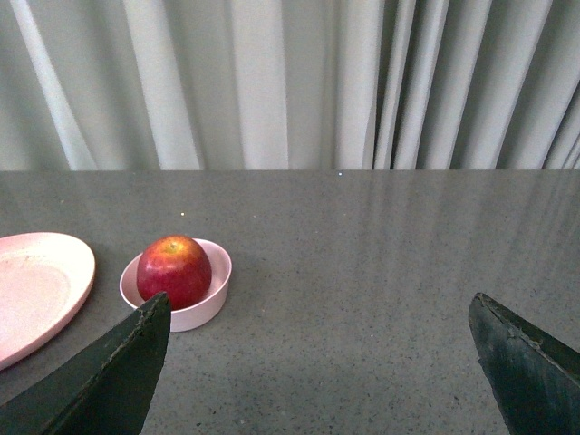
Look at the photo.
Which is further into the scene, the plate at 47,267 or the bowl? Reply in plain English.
I think the plate.
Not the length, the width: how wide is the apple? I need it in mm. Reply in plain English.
About 77 millimetres across.
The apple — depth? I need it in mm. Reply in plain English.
Close to 363 millimetres.
